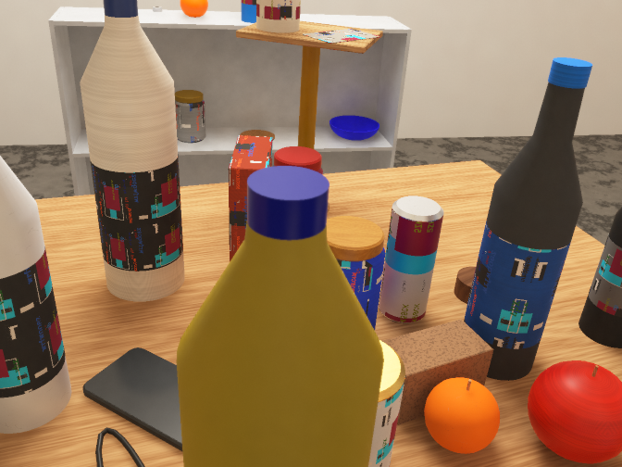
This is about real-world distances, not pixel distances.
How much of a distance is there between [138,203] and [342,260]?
0.222m

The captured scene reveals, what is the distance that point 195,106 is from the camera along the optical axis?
148.2 cm

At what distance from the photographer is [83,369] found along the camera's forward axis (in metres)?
0.570

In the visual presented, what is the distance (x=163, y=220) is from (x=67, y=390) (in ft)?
0.631

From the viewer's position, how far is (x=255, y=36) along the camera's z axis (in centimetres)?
73.2

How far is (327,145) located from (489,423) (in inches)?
45.55

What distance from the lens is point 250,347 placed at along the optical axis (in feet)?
0.722

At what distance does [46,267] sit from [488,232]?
1.233 feet

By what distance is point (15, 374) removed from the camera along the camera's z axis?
1.554ft

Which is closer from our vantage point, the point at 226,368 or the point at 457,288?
the point at 226,368

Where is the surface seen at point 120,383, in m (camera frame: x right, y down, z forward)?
(-0.172, 0.135, 0.546)

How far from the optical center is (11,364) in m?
0.468

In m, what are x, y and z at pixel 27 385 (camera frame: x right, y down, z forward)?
(-0.227, 0.122, 0.484)

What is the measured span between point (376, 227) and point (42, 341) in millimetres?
301

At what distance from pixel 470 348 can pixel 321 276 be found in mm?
352

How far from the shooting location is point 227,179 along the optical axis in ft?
5.640

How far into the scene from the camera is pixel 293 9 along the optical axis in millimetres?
734

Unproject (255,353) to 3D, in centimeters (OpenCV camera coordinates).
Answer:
(-2.0, 4.4, 22.0)

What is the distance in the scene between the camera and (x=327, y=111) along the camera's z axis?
66.12 inches
